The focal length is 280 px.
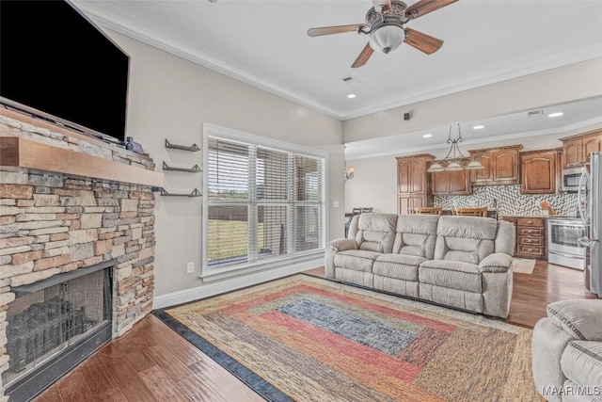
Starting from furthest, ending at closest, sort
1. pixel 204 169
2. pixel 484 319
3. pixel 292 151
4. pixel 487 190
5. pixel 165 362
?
pixel 487 190 → pixel 292 151 → pixel 204 169 → pixel 484 319 → pixel 165 362

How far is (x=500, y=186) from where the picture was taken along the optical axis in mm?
6832

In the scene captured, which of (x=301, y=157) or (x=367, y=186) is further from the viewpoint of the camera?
(x=367, y=186)

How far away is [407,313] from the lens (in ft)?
9.78

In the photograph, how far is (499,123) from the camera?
18.7 ft

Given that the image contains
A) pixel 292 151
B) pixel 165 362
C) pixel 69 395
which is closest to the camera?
pixel 69 395

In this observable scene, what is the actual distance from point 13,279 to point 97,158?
83cm

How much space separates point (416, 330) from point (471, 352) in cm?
47

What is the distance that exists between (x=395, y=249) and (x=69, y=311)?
3.65m

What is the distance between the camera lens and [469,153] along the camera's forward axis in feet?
23.2

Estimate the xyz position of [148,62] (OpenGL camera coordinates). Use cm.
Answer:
(-162, 147, -301)

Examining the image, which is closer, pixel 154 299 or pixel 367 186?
pixel 154 299

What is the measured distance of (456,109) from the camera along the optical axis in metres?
4.24

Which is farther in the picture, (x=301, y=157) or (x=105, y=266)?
(x=301, y=157)

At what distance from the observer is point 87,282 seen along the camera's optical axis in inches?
86.6

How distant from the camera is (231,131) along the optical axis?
12.3 ft

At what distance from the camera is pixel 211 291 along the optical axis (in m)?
3.54

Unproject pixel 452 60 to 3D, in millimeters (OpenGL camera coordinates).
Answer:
(1940, 1790, -3617)

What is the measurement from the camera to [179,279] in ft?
10.7

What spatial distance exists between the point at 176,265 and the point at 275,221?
5.41ft

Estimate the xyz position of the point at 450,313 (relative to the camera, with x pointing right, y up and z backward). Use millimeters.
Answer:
(1571, -1189, -2984)

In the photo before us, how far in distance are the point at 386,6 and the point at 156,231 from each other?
9.70 feet

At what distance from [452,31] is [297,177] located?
113 inches
